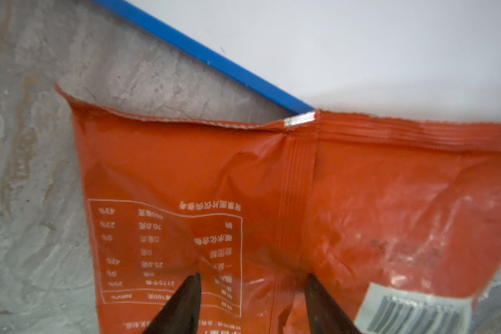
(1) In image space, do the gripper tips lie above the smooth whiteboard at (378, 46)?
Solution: No.
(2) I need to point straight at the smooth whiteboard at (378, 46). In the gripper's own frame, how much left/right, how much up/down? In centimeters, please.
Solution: You'd move 4.6 cm right and 9.5 cm up.
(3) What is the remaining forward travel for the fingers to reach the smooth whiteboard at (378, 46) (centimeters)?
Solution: 2.2 cm more.
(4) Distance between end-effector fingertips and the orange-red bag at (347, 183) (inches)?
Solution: Around 2.5 in to the orange-red bag at (347, 183).
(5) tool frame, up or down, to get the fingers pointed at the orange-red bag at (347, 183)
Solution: Move up.
